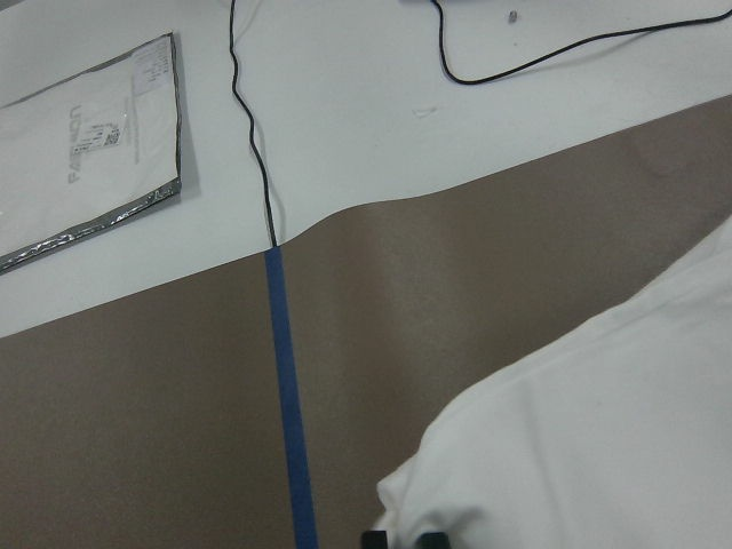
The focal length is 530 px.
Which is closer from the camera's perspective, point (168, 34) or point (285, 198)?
point (285, 198)

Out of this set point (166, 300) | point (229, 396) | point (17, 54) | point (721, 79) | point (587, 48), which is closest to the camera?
point (229, 396)

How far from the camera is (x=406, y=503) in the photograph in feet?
0.618

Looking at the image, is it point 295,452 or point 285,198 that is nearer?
point 295,452

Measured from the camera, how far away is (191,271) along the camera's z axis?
447 millimetres

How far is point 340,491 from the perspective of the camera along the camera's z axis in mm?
230

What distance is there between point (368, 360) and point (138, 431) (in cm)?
12.3

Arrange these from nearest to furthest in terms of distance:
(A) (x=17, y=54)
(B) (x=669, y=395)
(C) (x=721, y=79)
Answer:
(B) (x=669, y=395)
(C) (x=721, y=79)
(A) (x=17, y=54)

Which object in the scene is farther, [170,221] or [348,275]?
[170,221]

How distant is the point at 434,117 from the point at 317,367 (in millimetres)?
289

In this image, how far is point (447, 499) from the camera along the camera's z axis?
0.620 ft

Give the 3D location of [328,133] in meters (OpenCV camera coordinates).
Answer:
(-0.035, -0.133, 0.491)

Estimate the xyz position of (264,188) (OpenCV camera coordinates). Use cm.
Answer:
(-9.0, -7.9, 47.1)

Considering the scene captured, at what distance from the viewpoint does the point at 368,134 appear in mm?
477

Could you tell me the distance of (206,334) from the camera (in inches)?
11.31

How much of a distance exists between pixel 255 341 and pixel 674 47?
41.7 cm

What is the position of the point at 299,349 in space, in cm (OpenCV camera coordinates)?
(-3.4, 3.6, 26.8)

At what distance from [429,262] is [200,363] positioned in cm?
13.1

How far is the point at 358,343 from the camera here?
0.261m

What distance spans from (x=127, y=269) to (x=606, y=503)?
41.6 cm

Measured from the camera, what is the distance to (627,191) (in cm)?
26.3

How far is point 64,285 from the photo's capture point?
48.1 centimetres

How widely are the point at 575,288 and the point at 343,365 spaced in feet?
0.377
